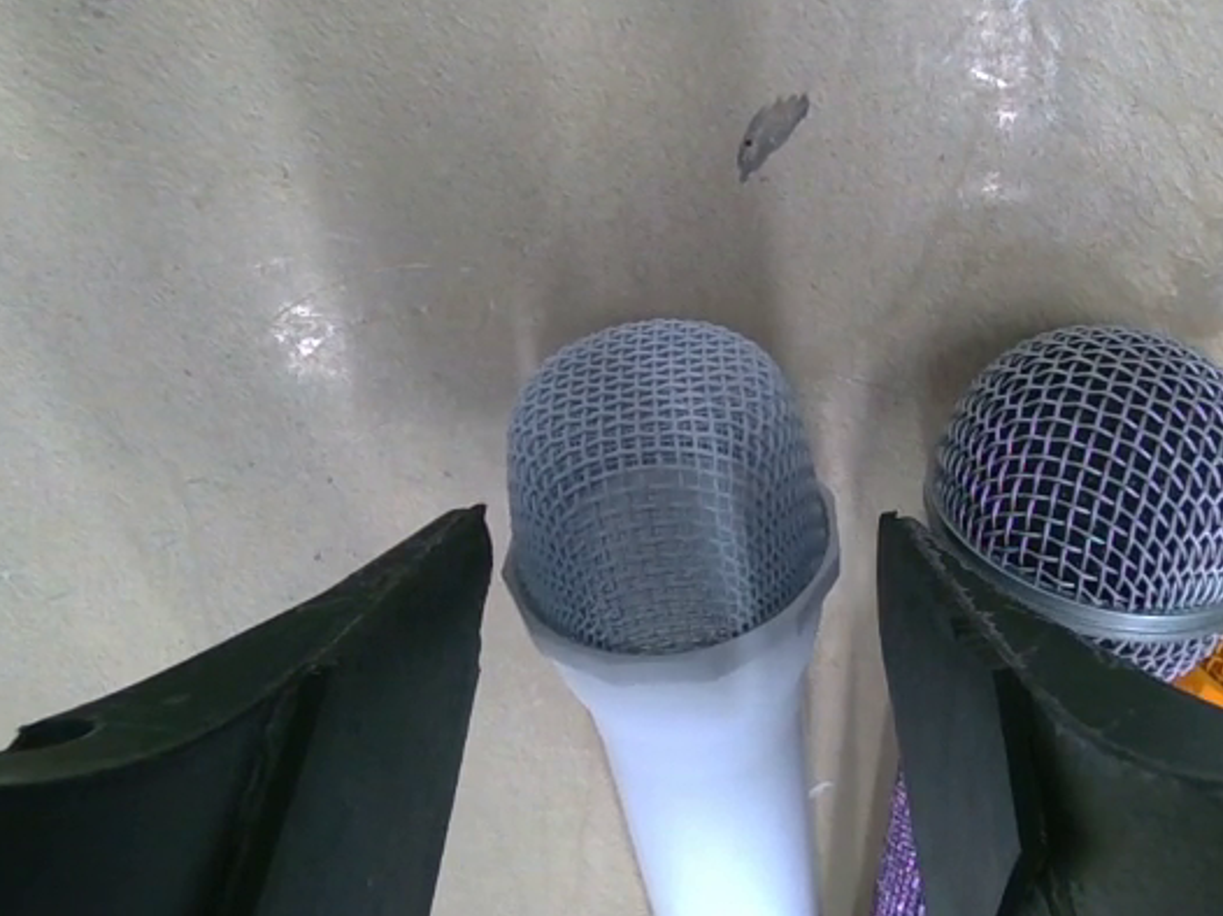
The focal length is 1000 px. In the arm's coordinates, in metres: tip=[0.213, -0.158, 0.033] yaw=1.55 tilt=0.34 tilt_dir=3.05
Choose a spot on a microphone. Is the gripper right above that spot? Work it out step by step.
Microphone: pixel (668, 573)
Going straight down, the gripper lands at: (682, 537)
Gap right in the picture ≈ -0.002 m
Gap up in the picture ≈ 0.008 m (measured parallel to the ground, though from here the point appears below the landing spot)
Picture right, in the arm's axes = (cos(yaw), sin(yaw)) = (cos(1.55), sin(1.55)) = (0.021, 1.000)
Picture up, in the arm's axes = (-sin(yaw), cos(yaw)) = (-1.000, 0.021)
Move = gap right * picture right + gap up * picture up = -0.002 * (0.021, 1.000) + 0.008 * (-1.000, 0.021) = (-0.008, -0.002) m
Target = tip + move = (0.213, -0.158) + (-0.008, -0.002) = (0.205, -0.160) m
Length of the move = sqrt((-0.008)^2 + (-0.002)^2) = 0.008 m
Lined up (within 0.02 m)? 0.008 < 0.02, so yes
